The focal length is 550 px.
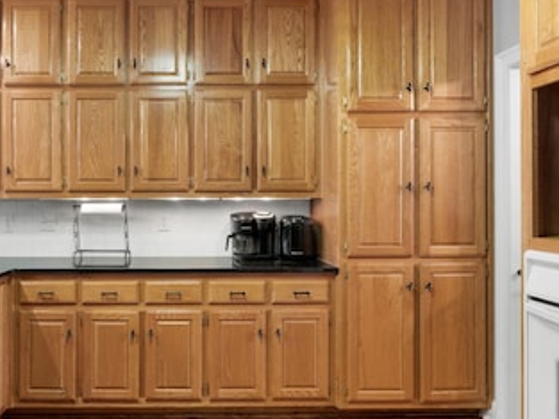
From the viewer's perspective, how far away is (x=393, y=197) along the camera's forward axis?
326cm

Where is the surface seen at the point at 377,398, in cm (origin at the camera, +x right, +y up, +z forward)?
(53, -107, 323)

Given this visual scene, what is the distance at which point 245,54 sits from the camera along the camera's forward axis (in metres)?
3.42

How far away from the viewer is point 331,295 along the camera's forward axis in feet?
10.7

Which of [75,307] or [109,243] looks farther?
[109,243]

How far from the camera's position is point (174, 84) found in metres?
3.36

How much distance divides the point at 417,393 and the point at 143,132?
7.18ft

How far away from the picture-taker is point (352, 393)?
3.21m

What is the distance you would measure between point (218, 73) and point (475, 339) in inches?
84.3

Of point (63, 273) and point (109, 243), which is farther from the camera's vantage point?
point (109, 243)

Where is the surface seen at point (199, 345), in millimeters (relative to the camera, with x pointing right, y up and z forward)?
(-473, -783, 3149)

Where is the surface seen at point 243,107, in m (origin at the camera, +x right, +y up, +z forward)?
(-0.23, 0.63, 3.42)

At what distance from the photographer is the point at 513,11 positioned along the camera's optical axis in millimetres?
3149

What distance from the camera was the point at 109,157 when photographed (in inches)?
130

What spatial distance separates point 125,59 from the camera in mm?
3311

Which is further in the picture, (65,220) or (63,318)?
(65,220)

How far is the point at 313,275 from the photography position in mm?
3230

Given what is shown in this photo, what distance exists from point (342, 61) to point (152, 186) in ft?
4.34

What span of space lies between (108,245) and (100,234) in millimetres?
90

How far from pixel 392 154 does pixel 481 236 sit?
68cm

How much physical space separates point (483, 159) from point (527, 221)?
1.51 meters
